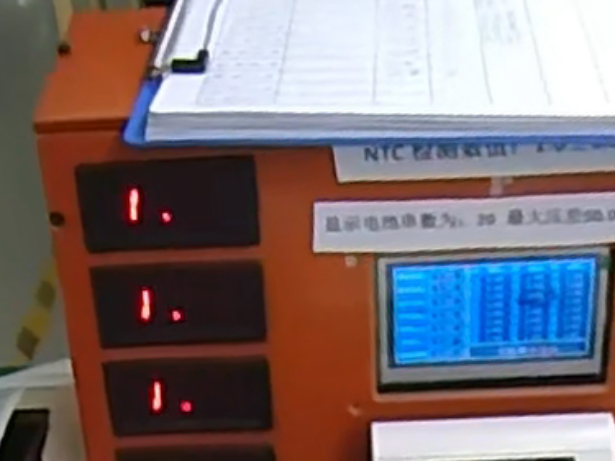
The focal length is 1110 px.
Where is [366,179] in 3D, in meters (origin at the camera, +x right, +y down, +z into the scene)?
(0.026, -0.022, 0.488)

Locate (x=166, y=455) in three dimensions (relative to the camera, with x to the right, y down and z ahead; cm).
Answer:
(-7.1, 11.2, 55.0)

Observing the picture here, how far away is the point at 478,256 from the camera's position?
1.676ft

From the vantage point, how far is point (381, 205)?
19.51 inches

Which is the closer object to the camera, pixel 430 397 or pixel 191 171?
pixel 191 171

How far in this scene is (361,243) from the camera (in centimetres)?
50.2

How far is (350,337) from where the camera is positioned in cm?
52.3

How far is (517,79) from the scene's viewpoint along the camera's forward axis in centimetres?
46.9

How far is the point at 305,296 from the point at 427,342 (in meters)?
0.065

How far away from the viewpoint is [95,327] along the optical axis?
1.704 ft

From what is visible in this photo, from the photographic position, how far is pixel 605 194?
0.493m

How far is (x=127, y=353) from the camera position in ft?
1.727

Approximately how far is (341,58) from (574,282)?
0.490 ft

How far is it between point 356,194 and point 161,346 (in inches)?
4.76

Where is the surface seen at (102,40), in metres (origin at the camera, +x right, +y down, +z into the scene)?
(-0.100, -0.092, 0.540)

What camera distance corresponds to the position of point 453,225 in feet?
1.634

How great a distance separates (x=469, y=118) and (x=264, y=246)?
114mm

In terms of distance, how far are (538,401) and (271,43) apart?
0.214 metres

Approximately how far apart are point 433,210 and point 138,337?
15.1cm
